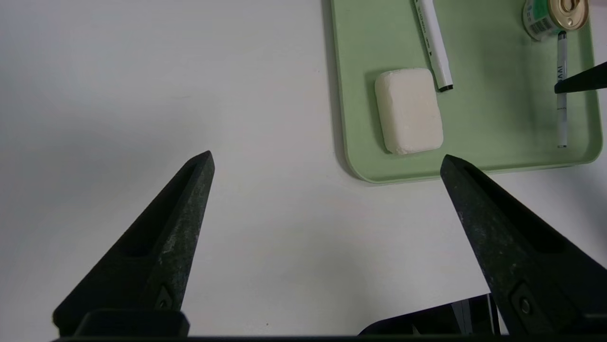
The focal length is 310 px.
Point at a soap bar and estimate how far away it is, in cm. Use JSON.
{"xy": [405, 94], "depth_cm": 30.6}
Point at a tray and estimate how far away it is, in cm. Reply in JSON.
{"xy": [498, 106], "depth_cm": 37.4}
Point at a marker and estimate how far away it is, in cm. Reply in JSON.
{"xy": [427, 17], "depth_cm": 33.7}
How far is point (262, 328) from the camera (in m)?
0.281
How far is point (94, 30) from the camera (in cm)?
25.6
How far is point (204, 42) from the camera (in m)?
0.282
